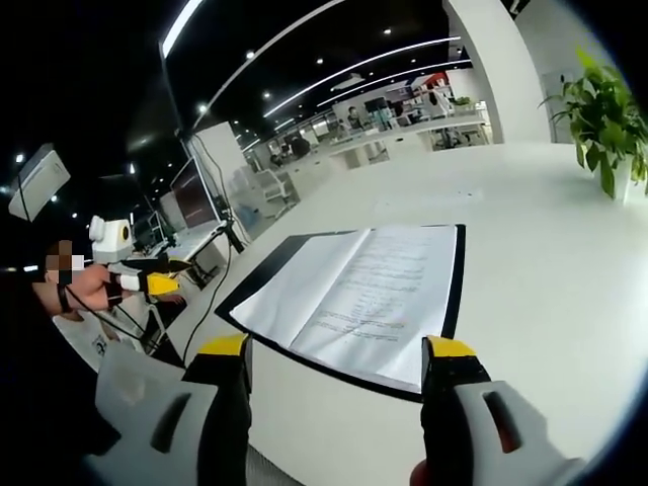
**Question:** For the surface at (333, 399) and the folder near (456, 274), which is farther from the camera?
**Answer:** the folder near (456, 274)

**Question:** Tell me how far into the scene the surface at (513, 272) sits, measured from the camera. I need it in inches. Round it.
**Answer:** approximately 8 in

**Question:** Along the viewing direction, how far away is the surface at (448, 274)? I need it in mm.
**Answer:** approximately 265 mm

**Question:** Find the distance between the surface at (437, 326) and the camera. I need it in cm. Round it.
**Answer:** approximately 21 cm

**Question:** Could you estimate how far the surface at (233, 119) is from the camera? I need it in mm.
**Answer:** approximately 4035 mm

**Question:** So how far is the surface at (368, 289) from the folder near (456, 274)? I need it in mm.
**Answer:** approximately 131 mm

